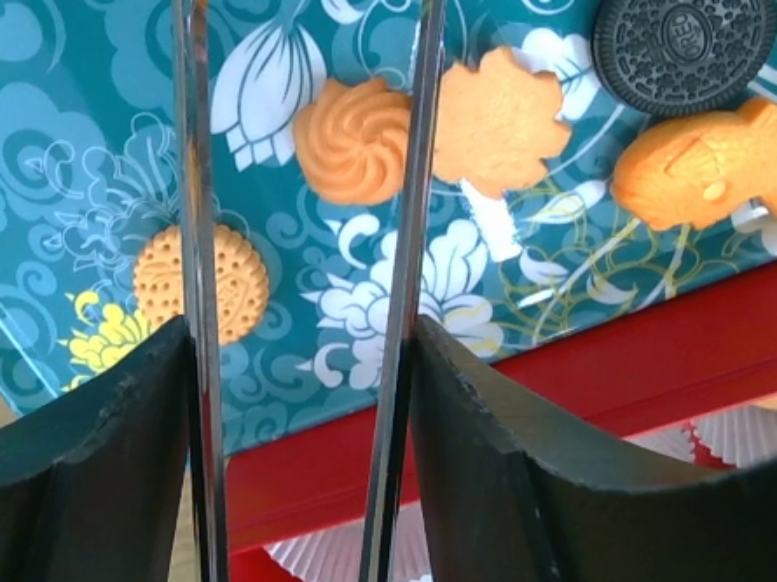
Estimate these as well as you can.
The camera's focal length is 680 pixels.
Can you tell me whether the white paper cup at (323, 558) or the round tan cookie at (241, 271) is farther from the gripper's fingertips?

white paper cup

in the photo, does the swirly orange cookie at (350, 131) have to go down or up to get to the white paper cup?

down

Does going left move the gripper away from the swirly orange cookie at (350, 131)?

yes

